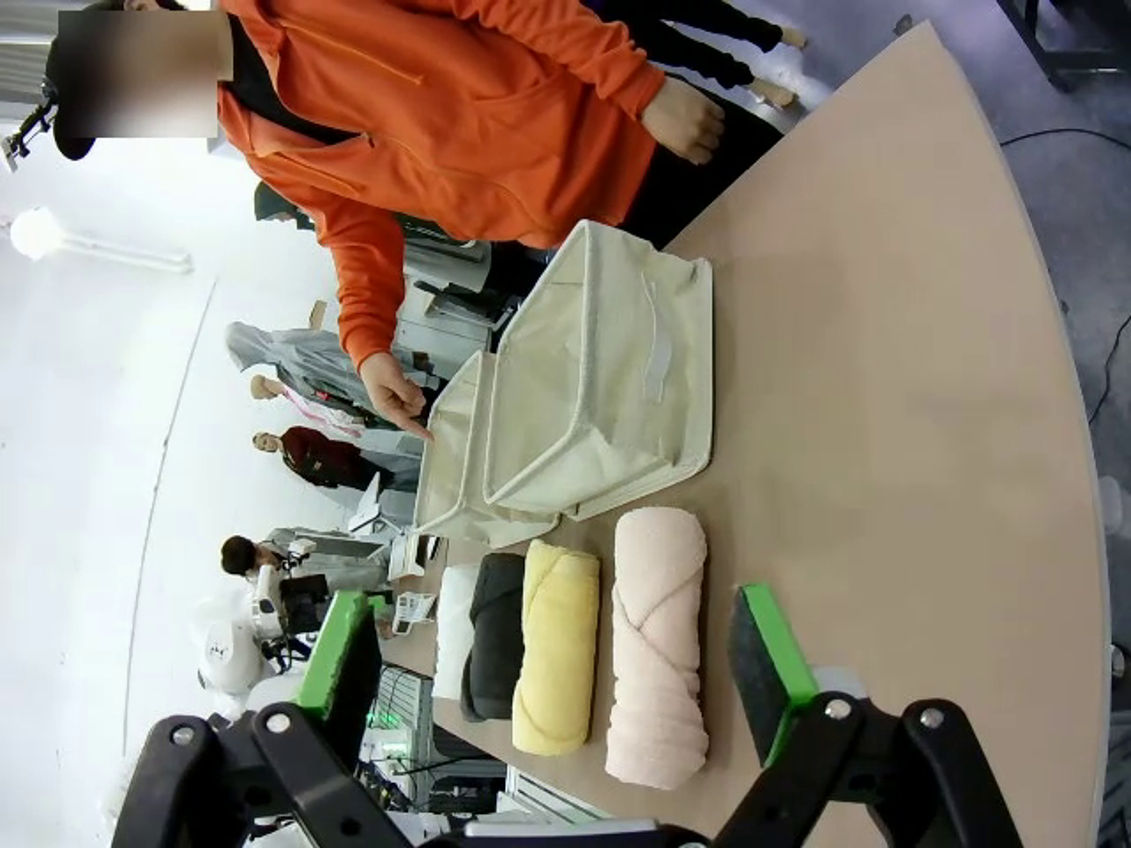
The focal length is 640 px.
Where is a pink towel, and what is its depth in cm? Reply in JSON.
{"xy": [658, 737], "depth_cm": 43.2}
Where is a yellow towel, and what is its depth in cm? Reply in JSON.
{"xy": [562, 578], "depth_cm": 63.9}
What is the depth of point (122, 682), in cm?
381.8
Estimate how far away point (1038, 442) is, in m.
0.265
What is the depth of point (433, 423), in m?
1.048
